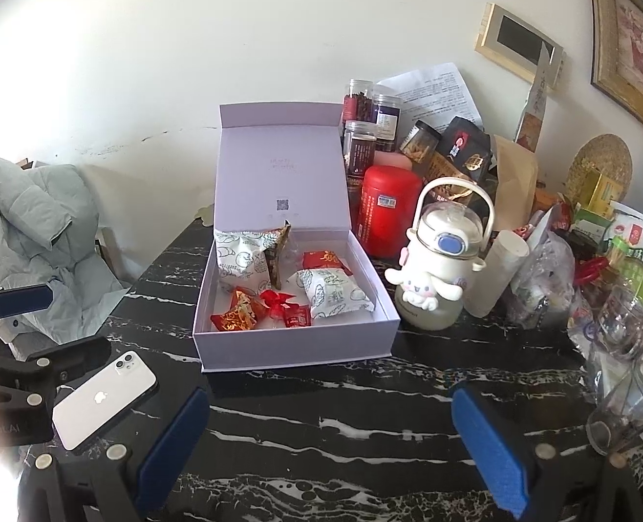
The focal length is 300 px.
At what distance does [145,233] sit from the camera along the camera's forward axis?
32.53 inches

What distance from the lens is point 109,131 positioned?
655mm

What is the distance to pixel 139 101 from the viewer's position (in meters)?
0.617

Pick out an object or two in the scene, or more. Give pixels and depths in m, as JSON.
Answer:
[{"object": "white phone", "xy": [103, 400], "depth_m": 0.240}, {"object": "cartoon-dog bottle", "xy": [440, 276], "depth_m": 0.324}, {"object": "lilac gift box", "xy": [294, 349], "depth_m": 0.308}]

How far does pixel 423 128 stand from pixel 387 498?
59.8cm

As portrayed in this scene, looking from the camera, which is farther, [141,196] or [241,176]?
[141,196]

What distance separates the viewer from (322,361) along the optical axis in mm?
326

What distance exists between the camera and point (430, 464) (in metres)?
0.223

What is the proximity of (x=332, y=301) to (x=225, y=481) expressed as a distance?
0.781 ft

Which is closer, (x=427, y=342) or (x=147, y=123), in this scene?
(x=427, y=342)

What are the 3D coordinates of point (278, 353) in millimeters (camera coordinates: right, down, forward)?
(-46, 98, 307)

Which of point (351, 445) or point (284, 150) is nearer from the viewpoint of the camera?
point (351, 445)

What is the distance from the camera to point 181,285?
0.435 meters

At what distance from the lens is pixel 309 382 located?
0.305 m

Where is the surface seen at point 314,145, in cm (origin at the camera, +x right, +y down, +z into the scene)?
(-1.3, -21.5, 52.9)

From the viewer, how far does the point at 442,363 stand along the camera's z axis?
1.103 ft

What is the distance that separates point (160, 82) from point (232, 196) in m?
0.464

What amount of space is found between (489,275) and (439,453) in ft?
0.832
